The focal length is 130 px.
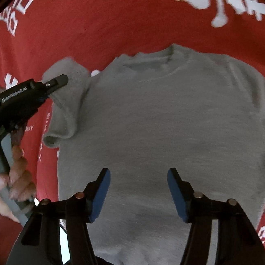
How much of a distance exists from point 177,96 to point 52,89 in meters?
0.185

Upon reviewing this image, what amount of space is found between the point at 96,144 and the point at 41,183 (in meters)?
0.369

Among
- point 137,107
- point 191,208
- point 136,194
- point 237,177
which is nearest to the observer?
point 191,208

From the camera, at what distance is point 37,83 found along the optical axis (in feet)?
0.391

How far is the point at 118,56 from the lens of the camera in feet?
0.854

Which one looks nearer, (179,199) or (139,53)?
(179,199)

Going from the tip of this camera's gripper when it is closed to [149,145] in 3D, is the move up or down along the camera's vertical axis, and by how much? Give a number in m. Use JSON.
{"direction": "up", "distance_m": 0.026}

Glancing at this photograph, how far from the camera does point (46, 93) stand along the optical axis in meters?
0.138

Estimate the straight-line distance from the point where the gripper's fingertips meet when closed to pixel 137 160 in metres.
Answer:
0.048

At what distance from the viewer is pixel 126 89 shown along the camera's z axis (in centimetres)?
22.4

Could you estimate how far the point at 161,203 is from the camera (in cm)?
14.1

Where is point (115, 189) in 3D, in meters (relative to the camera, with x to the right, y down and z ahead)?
(-0.027, 0.085, 0.174)

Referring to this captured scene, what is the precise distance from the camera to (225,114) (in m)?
0.135

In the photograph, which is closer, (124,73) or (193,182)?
(193,182)

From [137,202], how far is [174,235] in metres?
0.071

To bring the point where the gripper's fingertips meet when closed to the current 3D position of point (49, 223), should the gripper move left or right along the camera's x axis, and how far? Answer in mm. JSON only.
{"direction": "left", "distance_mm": 64}

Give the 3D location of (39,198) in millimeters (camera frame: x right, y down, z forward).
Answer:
(-404, 270, 371)

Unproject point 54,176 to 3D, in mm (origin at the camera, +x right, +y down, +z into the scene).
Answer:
(-240, 131, 313)

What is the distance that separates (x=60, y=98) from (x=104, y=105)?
9.0 centimetres

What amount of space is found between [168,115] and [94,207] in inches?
5.89

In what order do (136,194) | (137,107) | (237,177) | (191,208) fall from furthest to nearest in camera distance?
(137,107)
(136,194)
(237,177)
(191,208)

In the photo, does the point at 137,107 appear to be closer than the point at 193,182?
No

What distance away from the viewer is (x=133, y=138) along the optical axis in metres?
0.189

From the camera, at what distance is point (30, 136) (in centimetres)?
51.9

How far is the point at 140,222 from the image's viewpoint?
0.139 m

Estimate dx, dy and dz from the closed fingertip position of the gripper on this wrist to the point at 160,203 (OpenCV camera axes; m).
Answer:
(0.027, 0.048, 0.015)

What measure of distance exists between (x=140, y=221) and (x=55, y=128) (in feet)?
0.857
